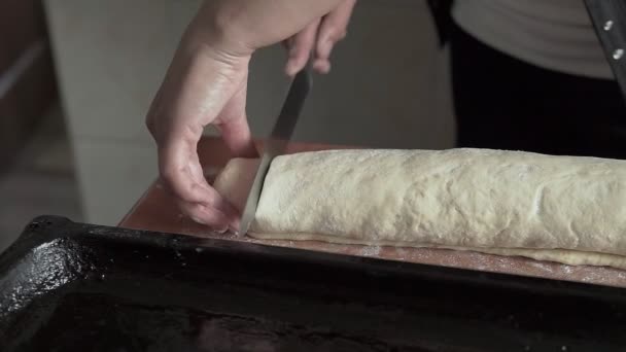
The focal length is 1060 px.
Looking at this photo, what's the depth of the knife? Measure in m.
0.85

